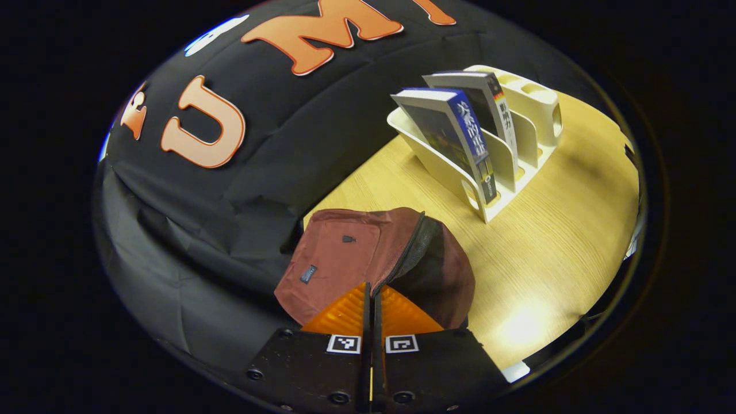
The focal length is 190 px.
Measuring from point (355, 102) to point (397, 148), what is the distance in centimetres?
22.1

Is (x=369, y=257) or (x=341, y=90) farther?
(x=341, y=90)

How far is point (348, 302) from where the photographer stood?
106 mm

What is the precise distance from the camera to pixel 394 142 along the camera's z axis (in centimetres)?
59.3

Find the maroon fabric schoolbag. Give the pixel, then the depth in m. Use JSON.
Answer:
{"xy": [357, 253], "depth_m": 0.345}

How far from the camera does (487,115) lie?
0.209m

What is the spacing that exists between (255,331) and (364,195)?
1.992 feet

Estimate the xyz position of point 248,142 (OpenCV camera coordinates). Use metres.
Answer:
(-0.332, -0.216, 0.406)

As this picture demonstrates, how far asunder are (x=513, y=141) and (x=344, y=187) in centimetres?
54.6

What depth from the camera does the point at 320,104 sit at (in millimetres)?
407

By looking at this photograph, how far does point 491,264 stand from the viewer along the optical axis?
249 millimetres

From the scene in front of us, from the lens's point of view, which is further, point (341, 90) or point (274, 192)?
point (274, 192)

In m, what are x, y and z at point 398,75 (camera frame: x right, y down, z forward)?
(0.095, -0.454, 0.399)

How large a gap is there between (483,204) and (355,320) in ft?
0.849

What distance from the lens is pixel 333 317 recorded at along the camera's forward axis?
0.287ft

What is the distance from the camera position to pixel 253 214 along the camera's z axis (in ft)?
2.003

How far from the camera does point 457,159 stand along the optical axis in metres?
0.272

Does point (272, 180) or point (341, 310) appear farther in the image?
point (272, 180)
